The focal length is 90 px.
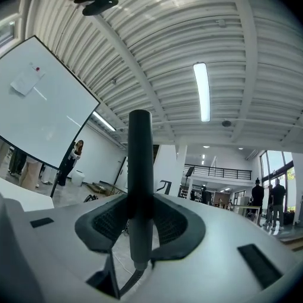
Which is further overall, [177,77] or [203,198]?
[203,198]

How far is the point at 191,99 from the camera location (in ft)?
5.700

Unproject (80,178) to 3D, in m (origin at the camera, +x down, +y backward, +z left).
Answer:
(1.090, -2.809, 2.792)

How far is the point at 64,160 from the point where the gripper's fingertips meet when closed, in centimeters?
100.0

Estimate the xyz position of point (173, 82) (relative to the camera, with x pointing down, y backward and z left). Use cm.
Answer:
(-137.2, -151.6, -46.2)

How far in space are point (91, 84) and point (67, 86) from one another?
1.980 metres

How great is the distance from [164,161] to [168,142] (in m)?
0.906

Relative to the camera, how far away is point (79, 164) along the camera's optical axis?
3.183m

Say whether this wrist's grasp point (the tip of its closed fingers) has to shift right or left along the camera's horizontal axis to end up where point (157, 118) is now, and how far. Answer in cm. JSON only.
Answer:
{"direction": "right", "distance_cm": 21.8}

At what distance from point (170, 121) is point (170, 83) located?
0.927 m

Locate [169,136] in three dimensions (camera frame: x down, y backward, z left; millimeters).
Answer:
(-513, -3016, -640)

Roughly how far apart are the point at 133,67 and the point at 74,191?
3613 millimetres

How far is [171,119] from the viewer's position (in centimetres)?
253.1

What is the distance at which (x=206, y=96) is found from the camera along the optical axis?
4.173ft

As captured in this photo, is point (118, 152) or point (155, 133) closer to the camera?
point (155, 133)

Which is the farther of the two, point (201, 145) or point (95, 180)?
point (95, 180)

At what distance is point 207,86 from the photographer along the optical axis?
43.64 inches

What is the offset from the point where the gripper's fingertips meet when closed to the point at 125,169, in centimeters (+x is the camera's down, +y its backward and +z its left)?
(94.8, -459.2, 141.6)

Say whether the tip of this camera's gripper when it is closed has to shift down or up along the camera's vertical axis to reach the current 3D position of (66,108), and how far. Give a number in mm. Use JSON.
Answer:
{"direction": "up", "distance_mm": 489}

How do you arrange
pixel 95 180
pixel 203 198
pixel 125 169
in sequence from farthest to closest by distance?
1. pixel 125 169
2. pixel 95 180
3. pixel 203 198

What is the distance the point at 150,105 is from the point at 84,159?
360.0 centimetres

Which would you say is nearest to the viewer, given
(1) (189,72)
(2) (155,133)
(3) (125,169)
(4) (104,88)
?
(1) (189,72)

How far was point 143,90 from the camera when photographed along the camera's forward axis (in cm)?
184.9

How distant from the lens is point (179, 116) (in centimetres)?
230.4

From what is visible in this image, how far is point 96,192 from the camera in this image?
10.026 ft

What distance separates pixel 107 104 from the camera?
2507 mm

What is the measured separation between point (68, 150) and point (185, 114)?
249.4 cm
